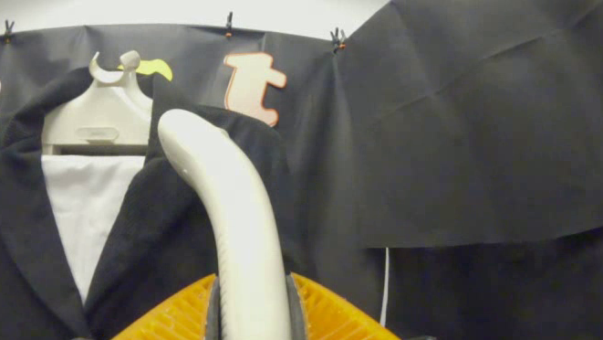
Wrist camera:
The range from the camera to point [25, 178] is 7.2 in.
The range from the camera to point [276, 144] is 12.5 in.
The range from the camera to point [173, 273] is 8.4 in.
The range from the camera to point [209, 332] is 3.3 in.
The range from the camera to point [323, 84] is 36.9 in.
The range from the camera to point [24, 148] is 7.5 in.
